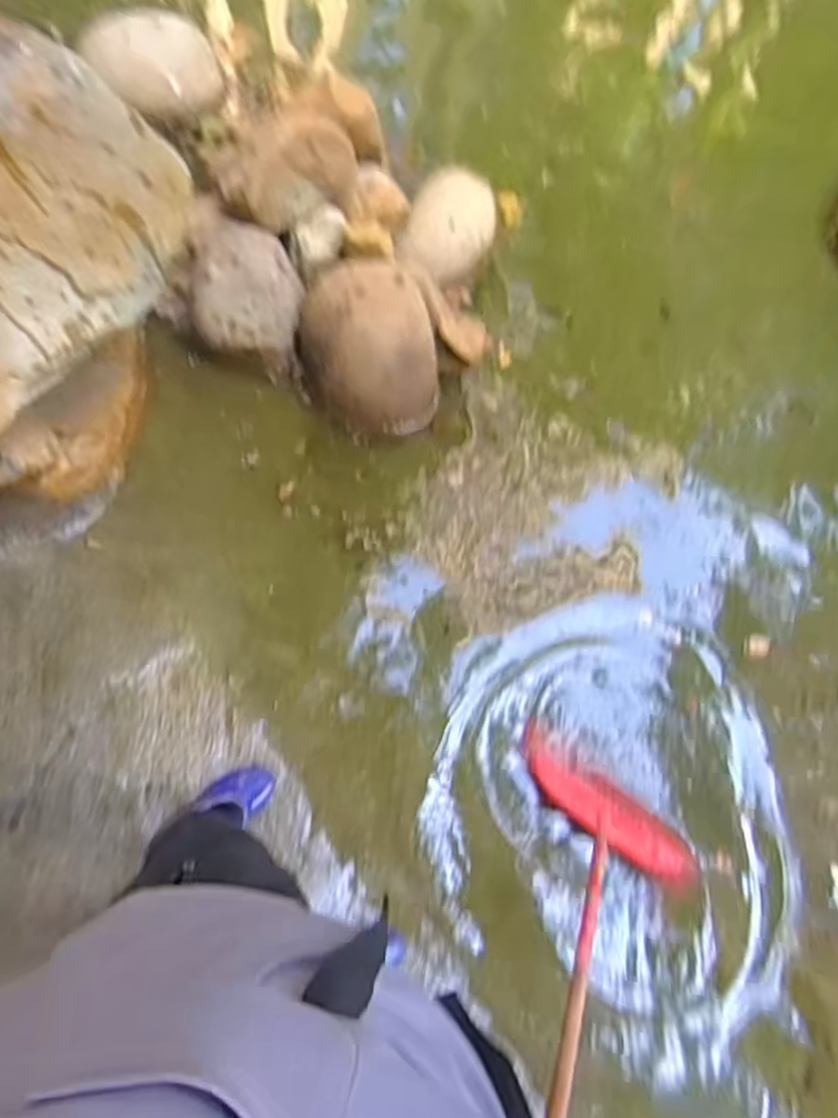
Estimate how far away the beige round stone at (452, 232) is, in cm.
167.7
